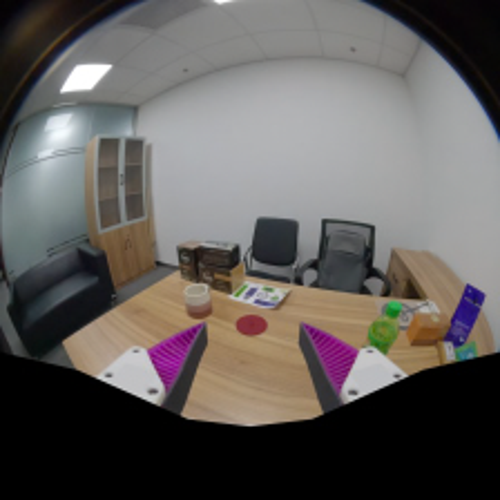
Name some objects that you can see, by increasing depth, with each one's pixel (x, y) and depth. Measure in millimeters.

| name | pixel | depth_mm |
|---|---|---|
| red round coaster | [251, 324] | 520 |
| white and brown cup | [197, 297] | 524 |
| dark brown box | [210, 253] | 667 |
| brown cardboard box | [224, 280] | 670 |
| magazine | [251, 293] | 685 |
| brown cardboard box | [188, 253] | 720 |
| dark brown box | [186, 273] | 757 |
| black office chair | [344, 260] | 1148 |
| black office chair | [273, 239] | 1599 |
| wooden cabinet | [114, 166] | 1695 |

